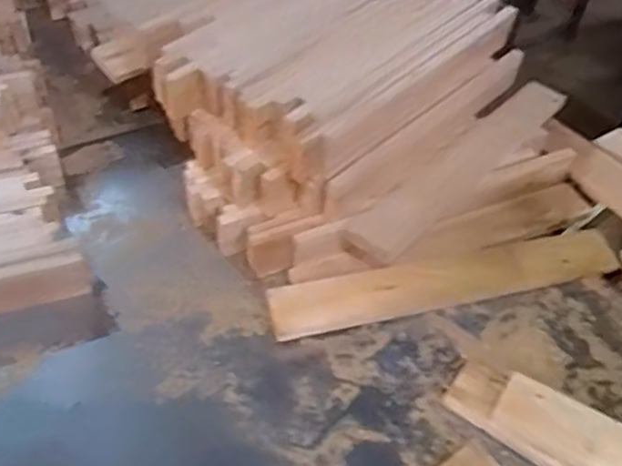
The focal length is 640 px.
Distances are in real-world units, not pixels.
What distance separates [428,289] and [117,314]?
42.4cm

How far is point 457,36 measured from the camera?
1.02 metres

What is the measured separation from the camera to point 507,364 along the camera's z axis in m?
0.83

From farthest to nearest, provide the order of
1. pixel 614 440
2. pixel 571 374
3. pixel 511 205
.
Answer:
pixel 511 205, pixel 571 374, pixel 614 440

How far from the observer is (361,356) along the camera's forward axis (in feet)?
2.69

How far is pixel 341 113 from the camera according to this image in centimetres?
84.6

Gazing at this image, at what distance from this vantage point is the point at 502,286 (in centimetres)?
91.8

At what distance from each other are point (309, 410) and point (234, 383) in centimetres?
9.7

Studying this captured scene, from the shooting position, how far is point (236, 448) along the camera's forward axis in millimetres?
719

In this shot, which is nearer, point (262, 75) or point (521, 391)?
point (521, 391)

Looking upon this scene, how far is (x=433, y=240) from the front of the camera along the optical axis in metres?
0.92

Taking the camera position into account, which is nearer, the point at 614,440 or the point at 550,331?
the point at 614,440

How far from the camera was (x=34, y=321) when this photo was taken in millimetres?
814

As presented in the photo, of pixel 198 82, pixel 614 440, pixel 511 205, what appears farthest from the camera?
pixel 511 205

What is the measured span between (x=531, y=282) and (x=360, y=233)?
26.3 centimetres

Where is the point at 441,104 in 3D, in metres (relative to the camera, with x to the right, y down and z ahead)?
(0.205, -0.203, 1.010)

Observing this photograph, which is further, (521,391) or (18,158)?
(18,158)

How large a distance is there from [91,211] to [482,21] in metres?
0.71

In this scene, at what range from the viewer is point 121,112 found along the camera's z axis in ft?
3.80

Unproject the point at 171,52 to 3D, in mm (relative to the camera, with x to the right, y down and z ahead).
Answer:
(-206, -267, 932)

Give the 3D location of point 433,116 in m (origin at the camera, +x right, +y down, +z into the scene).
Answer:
(0.193, -0.184, 1.006)

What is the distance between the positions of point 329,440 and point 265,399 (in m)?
0.09

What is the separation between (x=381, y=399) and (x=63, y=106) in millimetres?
829
